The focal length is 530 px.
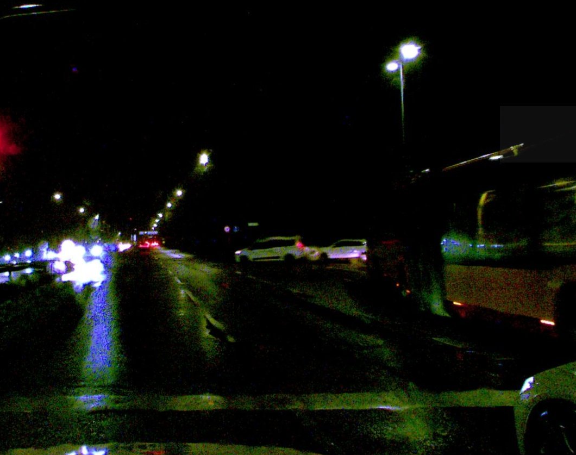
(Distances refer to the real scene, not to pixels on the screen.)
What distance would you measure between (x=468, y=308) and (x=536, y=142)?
114 inches

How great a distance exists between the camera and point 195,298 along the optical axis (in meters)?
14.4

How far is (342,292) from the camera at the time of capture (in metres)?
16.2

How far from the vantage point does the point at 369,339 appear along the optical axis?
28.9 feet

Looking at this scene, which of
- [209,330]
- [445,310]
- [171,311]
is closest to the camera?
[209,330]

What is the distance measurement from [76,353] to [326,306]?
720cm

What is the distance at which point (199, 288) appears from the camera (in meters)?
17.1

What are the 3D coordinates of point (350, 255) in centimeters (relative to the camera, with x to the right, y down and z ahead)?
(381, 182, 3736)

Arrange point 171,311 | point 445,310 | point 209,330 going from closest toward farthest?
1. point 209,330
2. point 445,310
3. point 171,311

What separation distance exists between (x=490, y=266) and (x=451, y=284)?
4.08ft

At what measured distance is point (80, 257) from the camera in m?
46.7

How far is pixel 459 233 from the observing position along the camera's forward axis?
10.2m

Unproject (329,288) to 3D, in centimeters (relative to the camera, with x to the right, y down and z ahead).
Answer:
(117, 189, 1746)

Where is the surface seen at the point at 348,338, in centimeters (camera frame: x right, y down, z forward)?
(88, 173, 882)

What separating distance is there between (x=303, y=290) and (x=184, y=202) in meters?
53.6

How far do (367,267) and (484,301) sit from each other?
478 inches

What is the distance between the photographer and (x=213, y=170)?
58777mm

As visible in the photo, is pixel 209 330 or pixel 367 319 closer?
pixel 209 330

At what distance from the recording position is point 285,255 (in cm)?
3498

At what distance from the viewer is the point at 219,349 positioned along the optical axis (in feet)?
25.1

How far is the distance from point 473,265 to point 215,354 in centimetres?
452

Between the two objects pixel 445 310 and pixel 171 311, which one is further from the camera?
pixel 171 311
